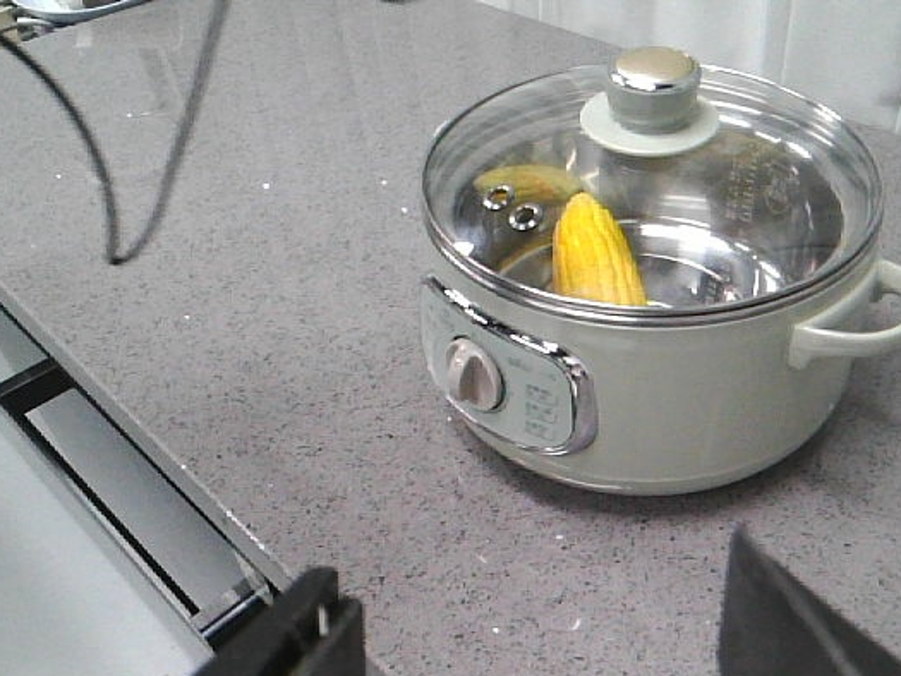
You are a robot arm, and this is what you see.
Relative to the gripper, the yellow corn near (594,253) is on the right.
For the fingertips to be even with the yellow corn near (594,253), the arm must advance 0.370 m.
